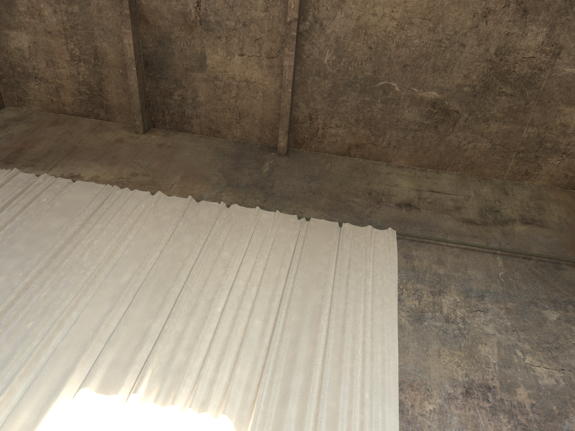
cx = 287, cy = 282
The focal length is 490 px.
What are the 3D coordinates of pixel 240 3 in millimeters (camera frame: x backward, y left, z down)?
(-9242, 878, -5230)

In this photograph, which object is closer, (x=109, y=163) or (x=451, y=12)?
(x=451, y=12)

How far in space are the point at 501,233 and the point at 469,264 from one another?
1304 millimetres

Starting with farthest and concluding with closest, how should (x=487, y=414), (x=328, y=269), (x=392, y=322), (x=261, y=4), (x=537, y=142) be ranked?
1. (x=537, y=142)
2. (x=261, y=4)
3. (x=328, y=269)
4. (x=392, y=322)
5. (x=487, y=414)

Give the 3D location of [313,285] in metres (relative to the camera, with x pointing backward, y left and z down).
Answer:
(-7.19, -0.37, 0.05)

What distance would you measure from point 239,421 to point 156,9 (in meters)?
8.22

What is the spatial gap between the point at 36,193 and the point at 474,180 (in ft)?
28.0

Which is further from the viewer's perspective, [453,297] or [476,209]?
[476,209]

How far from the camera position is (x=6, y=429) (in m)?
5.05

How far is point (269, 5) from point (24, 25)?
5173mm

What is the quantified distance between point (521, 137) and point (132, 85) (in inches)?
316

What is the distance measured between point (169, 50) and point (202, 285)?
18.8 ft

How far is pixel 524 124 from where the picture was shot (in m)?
9.80

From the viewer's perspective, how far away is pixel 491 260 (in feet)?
27.3

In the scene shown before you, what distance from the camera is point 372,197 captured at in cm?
961

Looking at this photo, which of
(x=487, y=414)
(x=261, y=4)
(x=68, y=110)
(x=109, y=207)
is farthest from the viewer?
(x=68, y=110)

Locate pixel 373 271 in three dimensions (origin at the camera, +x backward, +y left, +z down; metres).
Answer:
(-7.57, -1.32, -0.16)

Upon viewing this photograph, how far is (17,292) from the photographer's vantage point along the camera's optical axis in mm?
6545

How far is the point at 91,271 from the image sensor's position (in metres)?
7.10

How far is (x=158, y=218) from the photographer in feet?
26.8

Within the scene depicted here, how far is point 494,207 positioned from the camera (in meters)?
9.70

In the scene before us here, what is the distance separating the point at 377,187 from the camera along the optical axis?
9918mm

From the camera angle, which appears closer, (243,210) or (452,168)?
(243,210)
